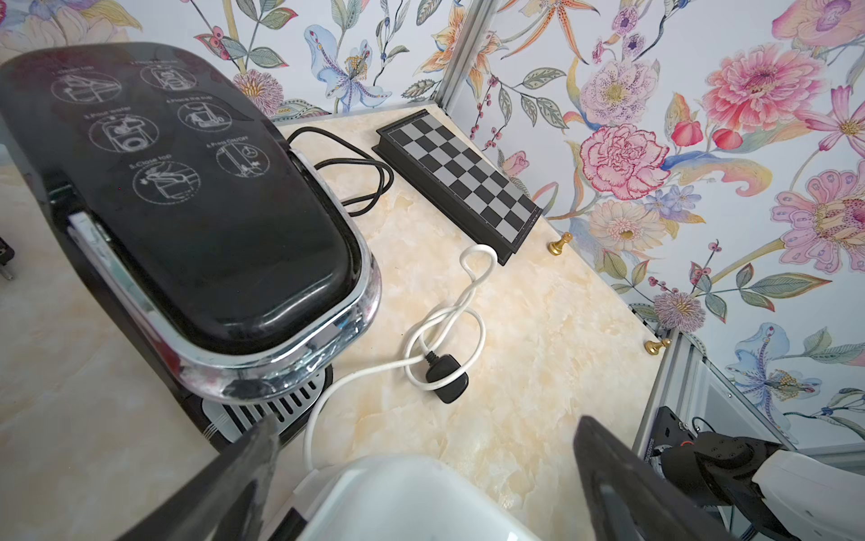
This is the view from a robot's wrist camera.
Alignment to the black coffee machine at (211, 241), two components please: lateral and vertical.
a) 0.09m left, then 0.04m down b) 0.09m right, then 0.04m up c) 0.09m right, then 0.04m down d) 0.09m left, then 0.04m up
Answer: d) 0.09m left, then 0.04m up
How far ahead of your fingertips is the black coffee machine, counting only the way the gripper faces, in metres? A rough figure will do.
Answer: 0.05m
